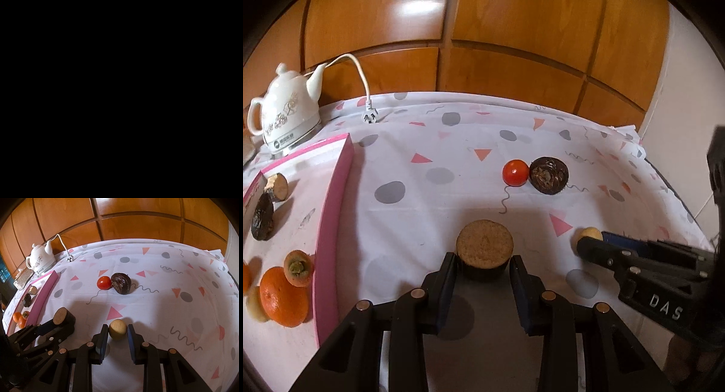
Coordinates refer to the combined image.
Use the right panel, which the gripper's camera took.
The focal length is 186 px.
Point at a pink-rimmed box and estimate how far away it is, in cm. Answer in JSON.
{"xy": [333, 211], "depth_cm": 11.3}
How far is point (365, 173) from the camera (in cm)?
16.9
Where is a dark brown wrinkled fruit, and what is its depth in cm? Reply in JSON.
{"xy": [549, 175], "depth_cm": 18.5}
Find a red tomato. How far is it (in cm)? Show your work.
Pixel: (515, 172)
Opposite edges: (515, 159), (515, 187)
Span in the image = 187 - 159 = 28 px
Actual span ≈ 3.0 cm
Depth = focal length * actual span / span in the image = 186 * 3.0 / 28 = 19.9 cm
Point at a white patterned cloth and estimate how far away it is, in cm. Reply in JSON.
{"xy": [430, 211], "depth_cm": 15.2}
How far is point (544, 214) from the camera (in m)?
0.18
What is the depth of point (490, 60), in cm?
32.0
